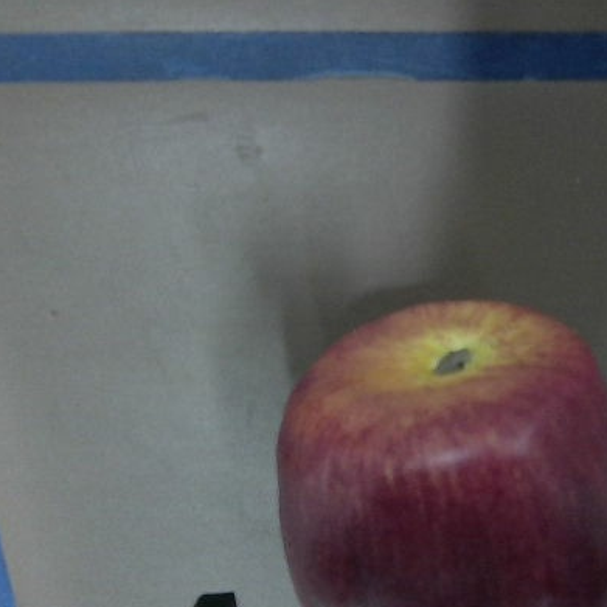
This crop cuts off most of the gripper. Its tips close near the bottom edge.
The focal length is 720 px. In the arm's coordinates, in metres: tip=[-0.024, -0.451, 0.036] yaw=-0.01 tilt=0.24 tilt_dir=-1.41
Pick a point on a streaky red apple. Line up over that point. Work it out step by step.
Streaky red apple: pixel (460, 496)
Going straight down, the gripper lands at: (434, 497)
Gap right in the image ≈ -0.001 m
Gap up in the image ≈ 0.045 m
Image right, in the arm's axes = (cos(yaw), sin(yaw)) = (cos(-0.01), sin(-0.01)) = (1.000, -0.010)
Image up, in the arm's axes = (-sin(yaw), cos(yaw)) = (0.010, 1.000)
Move = gap right · image right + gap up · image up = -0.001 · (1.000, -0.010) + 0.045 · (0.010, 1.000) = (-0.001, 0.045) m
New position = tip + move = (-0.024, -0.451) + (-0.001, 0.045) = (-0.025, -0.406) m
Distance to move = √((-0.001)² + 0.045²) = 0.045 m
Lined up already (within 0.02 m)? 0.045 ≥ 0.02, so no
